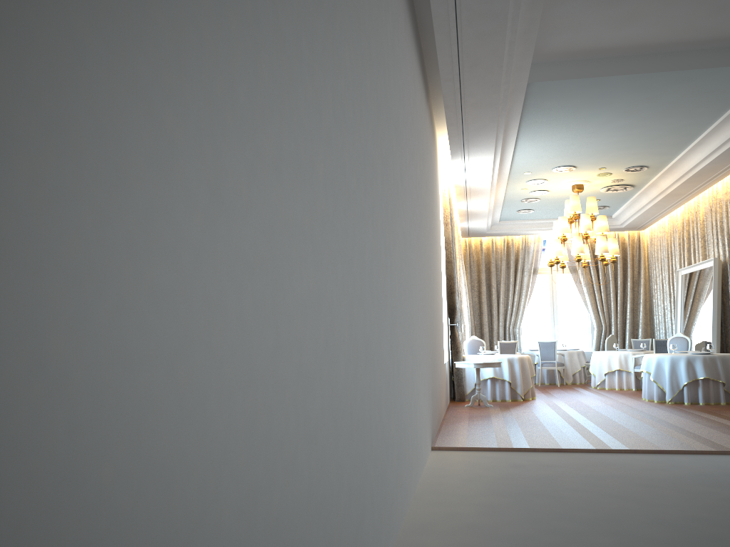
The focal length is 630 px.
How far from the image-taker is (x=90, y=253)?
33.3 inches

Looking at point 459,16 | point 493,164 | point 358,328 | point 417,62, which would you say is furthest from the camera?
point 493,164

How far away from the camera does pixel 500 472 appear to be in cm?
565

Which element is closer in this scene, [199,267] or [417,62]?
[199,267]

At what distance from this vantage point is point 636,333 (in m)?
17.3

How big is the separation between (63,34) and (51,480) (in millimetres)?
552

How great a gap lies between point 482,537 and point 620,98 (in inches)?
262

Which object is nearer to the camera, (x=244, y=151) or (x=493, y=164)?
(x=244, y=151)

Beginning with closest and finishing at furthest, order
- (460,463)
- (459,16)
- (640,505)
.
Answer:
1. (640,505)
2. (459,16)
3. (460,463)

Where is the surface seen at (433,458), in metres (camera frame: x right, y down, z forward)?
(0.69, 1.87, 6.38)

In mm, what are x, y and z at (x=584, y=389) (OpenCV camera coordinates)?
(4881, 2587, 14030)

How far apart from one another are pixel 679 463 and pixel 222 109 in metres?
6.05

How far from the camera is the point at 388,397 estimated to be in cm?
366

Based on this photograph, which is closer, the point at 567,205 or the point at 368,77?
the point at 368,77

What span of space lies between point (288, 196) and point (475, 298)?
55.0ft

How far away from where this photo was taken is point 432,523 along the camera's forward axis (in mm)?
4117

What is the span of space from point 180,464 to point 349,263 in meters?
1.61

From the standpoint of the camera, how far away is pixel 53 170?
775 mm

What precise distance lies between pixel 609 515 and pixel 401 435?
1494mm

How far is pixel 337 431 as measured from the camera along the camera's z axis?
90.2 inches

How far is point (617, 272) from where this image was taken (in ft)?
57.0

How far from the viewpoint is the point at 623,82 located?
7920 millimetres

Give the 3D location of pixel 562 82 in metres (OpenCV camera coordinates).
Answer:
(2.46, -2.38, 7.89)
